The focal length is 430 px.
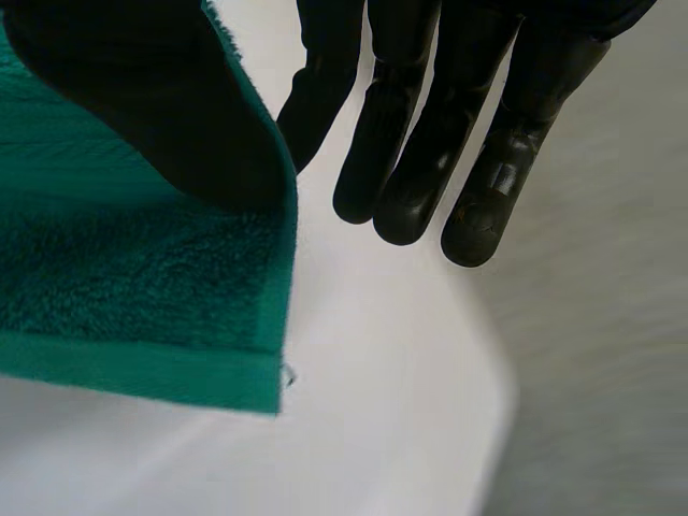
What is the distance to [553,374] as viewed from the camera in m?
0.642

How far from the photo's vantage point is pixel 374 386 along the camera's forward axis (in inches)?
16.66

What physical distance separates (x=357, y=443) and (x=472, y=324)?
0.912 feet

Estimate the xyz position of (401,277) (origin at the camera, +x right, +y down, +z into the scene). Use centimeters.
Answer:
(7.4, 2.8, 51.4)

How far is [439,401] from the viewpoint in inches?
19.30

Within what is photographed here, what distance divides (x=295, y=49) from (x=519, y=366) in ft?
1.849

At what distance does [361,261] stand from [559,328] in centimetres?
34.5

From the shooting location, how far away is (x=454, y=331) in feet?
1.826

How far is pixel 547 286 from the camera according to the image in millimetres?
608

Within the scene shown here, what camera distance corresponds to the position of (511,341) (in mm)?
662

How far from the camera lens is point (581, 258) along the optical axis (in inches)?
22.62

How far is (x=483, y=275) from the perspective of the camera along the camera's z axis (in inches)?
25.81

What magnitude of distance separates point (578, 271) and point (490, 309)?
0.137m

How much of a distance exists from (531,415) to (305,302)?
48.8cm

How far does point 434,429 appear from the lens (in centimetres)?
47.1

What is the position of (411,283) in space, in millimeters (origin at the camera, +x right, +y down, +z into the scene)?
(88, 36, 525)

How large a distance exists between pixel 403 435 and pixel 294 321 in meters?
0.174

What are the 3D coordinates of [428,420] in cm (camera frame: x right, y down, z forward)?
(9.7, 18.4, 46.7)
